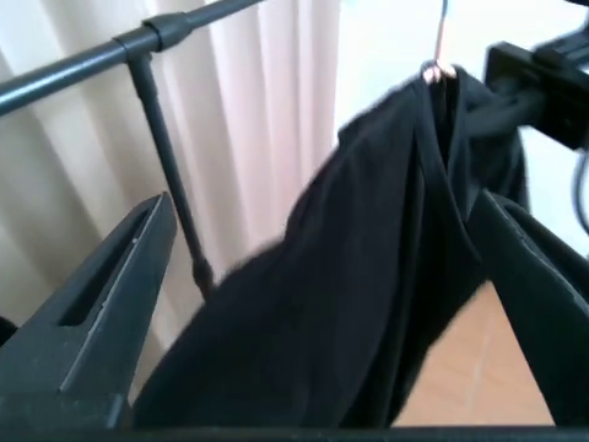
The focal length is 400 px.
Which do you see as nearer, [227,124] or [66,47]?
[66,47]

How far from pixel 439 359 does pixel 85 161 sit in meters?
1.283

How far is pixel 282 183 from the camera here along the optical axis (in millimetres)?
1207

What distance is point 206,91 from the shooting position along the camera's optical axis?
2.732ft

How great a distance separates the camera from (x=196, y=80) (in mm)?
802

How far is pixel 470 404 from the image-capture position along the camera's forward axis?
1287 mm

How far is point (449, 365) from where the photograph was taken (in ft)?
4.570

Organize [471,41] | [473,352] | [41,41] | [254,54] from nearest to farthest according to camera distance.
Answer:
[41,41], [254,54], [471,41], [473,352]

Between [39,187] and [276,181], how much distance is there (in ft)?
2.147

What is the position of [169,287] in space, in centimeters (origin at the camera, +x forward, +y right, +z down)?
(95.9, -30.0, 16.0)

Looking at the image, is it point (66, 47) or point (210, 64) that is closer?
point (66, 47)

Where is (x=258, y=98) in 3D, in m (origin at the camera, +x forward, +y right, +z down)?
(0.965, -0.088, -0.296)

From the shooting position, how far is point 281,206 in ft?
4.121

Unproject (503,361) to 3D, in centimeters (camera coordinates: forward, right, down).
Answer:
(138.8, 73.3, 49.3)

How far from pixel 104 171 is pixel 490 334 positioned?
1401mm

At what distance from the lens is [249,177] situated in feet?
3.481

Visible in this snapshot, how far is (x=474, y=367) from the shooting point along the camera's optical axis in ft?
4.527

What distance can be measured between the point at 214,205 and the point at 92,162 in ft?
1.144

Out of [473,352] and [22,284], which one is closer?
[22,284]

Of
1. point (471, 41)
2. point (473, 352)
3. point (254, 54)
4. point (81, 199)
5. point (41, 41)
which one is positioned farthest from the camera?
point (473, 352)

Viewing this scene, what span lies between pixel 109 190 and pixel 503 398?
1331 mm

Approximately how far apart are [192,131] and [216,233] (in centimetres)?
29.7

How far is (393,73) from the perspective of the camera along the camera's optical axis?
133.5cm
